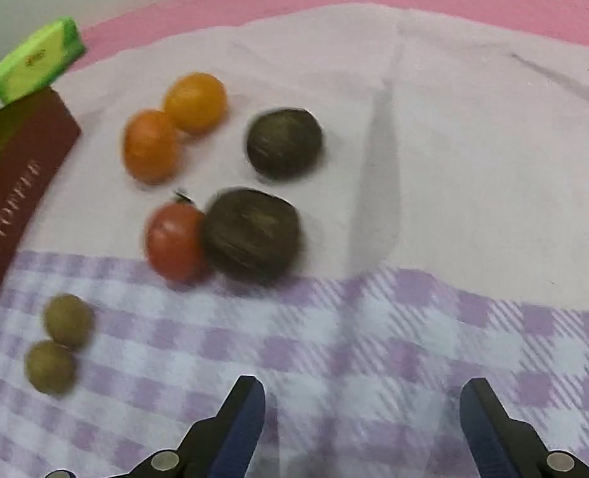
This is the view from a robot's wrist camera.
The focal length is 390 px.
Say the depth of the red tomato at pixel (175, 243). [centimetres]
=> 14.6 centimetres
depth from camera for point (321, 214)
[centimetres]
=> 16.8 centimetres
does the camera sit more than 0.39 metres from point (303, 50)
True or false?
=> false
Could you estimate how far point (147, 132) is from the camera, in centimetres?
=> 18.6 centimetres
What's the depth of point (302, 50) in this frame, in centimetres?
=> 25.8 centimetres
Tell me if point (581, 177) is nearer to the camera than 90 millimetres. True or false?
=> false
